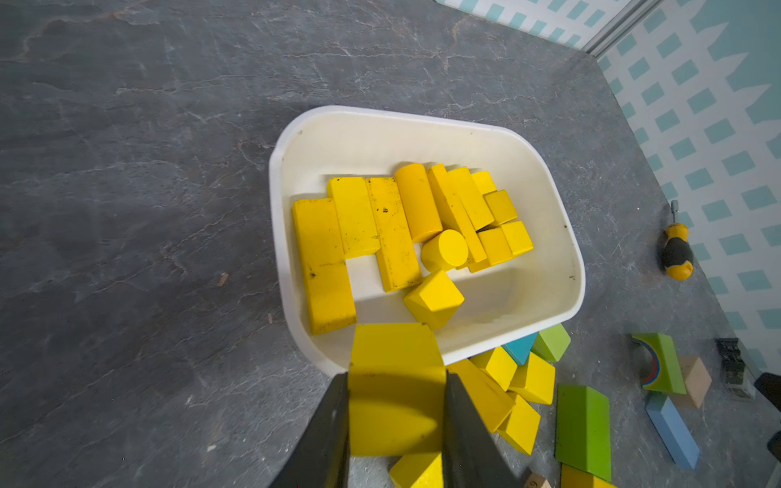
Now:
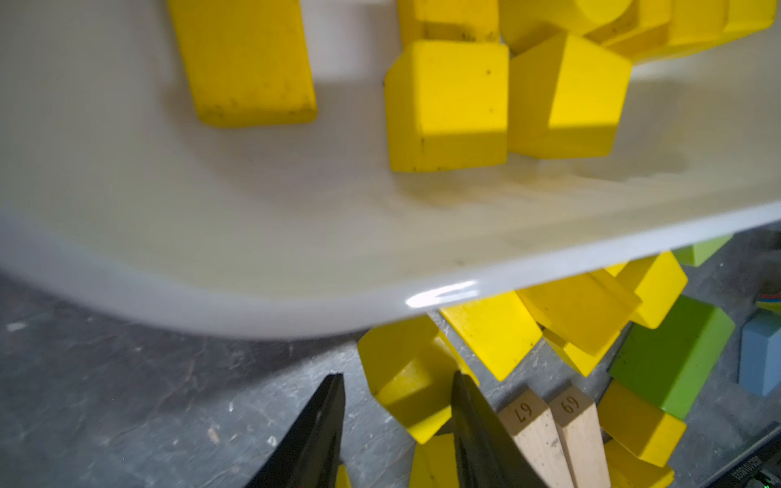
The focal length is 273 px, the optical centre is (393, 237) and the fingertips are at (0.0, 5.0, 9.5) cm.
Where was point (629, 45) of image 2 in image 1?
[474, 268]
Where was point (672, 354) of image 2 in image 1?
[579, 428]
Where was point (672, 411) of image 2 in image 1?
[597, 474]
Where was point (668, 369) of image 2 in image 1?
[581, 439]
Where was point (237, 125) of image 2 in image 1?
[328, 331]
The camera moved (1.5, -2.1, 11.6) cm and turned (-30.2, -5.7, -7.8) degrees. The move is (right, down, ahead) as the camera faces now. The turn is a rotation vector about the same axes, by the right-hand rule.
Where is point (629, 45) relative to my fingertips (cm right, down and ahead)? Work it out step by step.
Same point in image 1: (474, 268)
Lens distortion: small
With the camera's turn undone = (474, 268) rotated by (30.2, 5.7, 7.8) degrees = (517, 131)
Disparity in x = 517 − 629 = -112 px
Pixels from centre = 517 − 393 = 124 px
Depth = (focal length × move right − pixels from centre × move ahead) / disparity = (273 × 1.5 − 124 × 11.6) / (-112) = (409.5 − 1438.4) / (-112) = -1028.9 / (-112) = 9.2 cm
Right of the camera ≈ 8.0 cm
Down from the camera ≈ -6.1 cm
Offset = (right, down, depth) − fingertips = (8.0, -6.1, 9.2) − (0.0, 5.0, 9.5) = (8.0, -11.1, -0.3) cm
Between the fingers? no
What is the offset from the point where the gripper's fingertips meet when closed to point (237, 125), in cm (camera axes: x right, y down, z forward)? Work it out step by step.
Same point in image 1: (328, 331)
Lens distortion: small
With the camera's turn undone = (328, 331) rotated by (30.2, 5.7, 7.8) degrees = (356, 175)
Disparity in x = 356 − 237 = 119 px
Pixels from centre = 356 − 393 = -37 px
Depth = (focal length × move right − pixels from centre × move ahead) / disparity = (273 × 1.5 − (-37) × 11.6) / 119 = (409.5 − (-429.2)) / 119 = 838.7 / 119 = 7.0 cm
Right of the camera ≈ -4.1 cm
Down from the camera ≈ -2.7 cm
Offset = (right, down, depth) − fingertips = (-4.1, -2.7, 7.0) − (0.0, 5.0, 9.5) = (-4.1, -7.7, -2.5) cm
Between the fingers? no
